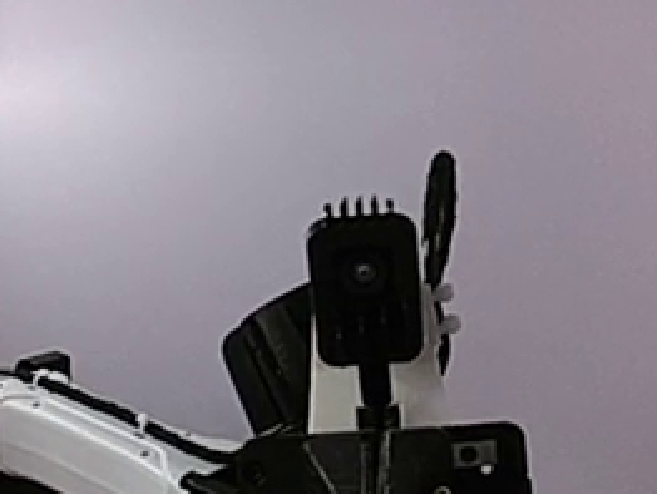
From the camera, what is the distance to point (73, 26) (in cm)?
77.7

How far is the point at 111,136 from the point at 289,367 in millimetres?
473

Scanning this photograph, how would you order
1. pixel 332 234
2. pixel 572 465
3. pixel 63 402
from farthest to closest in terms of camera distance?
pixel 572 465 → pixel 63 402 → pixel 332 234

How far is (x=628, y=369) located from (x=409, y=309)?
1.671ft

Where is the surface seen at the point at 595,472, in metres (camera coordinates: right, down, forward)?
(0.236, 0.204, 0.721)

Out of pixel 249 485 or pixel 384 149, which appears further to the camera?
pixel 384 149

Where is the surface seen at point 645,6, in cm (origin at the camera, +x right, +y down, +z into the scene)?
(28.6, -22.3, 72.4)

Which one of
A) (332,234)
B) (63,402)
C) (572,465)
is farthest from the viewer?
(572,465)

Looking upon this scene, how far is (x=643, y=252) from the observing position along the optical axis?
2.367 feet

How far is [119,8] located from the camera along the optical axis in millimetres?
773

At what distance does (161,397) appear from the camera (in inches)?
30.00

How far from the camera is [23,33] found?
2.567ft

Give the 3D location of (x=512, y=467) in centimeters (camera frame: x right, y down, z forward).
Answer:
(6.2, 7.6, 28.1)

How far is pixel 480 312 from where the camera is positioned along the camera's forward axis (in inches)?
28.92

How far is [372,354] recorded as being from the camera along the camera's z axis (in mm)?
282

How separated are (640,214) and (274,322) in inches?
18.49

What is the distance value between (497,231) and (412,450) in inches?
19.64

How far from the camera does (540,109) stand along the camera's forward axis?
732mm

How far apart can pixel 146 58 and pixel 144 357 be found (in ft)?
0.89

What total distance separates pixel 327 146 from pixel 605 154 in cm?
24.7

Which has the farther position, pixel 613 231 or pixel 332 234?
pixel 613 231

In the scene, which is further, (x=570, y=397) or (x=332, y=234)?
(x=570, y=397)

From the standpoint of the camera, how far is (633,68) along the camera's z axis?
2.377 feet
